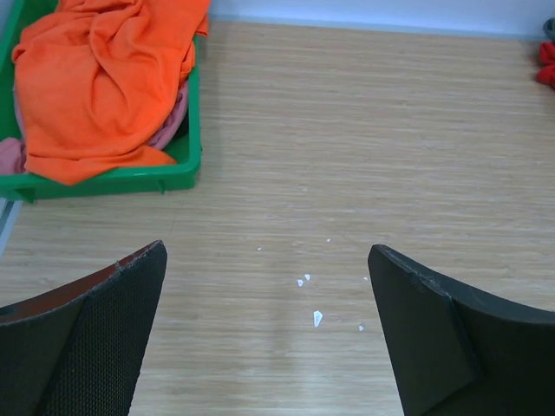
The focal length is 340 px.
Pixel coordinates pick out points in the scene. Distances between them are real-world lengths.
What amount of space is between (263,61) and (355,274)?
35.2 centimetres

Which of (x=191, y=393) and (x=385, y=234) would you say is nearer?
(x=191, y=393)

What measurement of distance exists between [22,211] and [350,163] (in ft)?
1.316

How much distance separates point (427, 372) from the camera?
97 mm

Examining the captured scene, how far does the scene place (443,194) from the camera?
17.08 inches

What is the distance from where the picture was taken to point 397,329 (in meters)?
0.120

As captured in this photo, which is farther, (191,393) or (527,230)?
(527,230)

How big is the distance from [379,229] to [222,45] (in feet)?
1.238

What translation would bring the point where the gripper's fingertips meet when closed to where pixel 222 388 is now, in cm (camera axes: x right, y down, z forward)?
(-5.0, 15.2, 17.3)

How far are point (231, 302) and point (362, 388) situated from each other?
0.155 meters

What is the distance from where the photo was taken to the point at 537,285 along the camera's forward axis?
1.264 feet

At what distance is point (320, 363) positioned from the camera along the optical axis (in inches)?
13.27

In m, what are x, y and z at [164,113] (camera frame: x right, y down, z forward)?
(-0.135, -0.114, 0.401)

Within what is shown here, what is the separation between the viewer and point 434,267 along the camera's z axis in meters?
0.389

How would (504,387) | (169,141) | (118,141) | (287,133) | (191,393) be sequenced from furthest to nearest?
(287,133), (169,141), (118,141), (191,393), (504,387)

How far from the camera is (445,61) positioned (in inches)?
21.65

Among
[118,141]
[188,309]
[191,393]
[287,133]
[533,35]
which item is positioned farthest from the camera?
[533,35]

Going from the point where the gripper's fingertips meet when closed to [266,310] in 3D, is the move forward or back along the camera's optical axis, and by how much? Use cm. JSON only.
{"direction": "forward", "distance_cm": 20.8}

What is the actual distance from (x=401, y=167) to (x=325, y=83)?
0.572ft

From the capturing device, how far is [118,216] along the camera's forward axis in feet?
1.297

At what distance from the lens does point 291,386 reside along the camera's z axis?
327 millimetres

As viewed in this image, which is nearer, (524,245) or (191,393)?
(191,393)

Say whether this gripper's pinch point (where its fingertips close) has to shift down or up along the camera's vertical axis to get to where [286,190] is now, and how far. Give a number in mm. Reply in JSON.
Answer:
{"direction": "up", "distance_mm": 43}

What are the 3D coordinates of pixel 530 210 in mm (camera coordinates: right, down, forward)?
(322, 0, 430)

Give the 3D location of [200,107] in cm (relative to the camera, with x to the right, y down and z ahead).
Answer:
(-10.9, -14.5, 47.8)

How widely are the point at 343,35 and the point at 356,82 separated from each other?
111 millimetres

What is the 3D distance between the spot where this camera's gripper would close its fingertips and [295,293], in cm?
23.0
